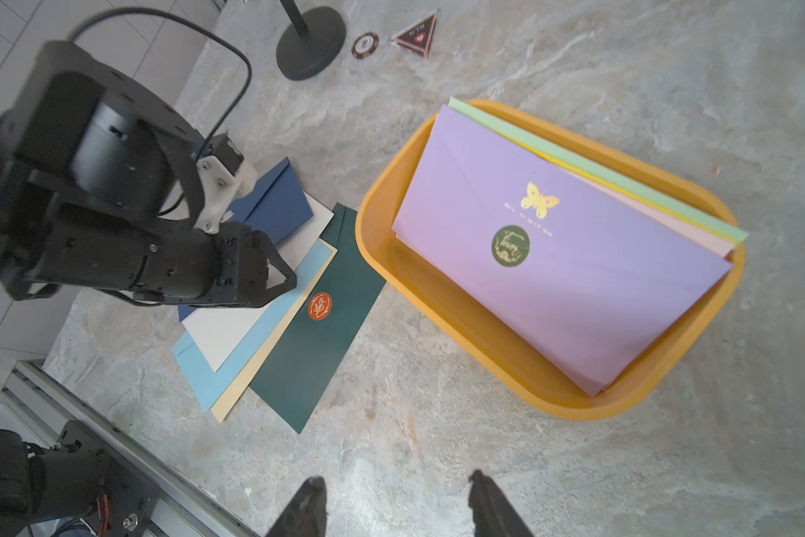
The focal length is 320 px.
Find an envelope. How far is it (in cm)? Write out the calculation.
Position in the image: (580, 271)
Opposite edges: (408, 188), (663, 330)
Size in pixels = sqrt((663 - 408)**2 + (330 - 188)**2) = 292 px
Physical size ~ 21.7 cm
Depth = focal length * physical size / size in pixels = 320 * 21.7 / 292 = 23.8 cm
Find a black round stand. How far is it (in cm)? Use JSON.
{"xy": [311, 41], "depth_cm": 48.7}
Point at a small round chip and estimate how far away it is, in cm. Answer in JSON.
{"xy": [366, 44], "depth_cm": 46.3}
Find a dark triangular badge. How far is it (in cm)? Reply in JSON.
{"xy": [414, 39], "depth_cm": 43.2}
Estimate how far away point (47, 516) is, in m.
0.33
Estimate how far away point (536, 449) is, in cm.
25.0
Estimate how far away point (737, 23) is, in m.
0.29
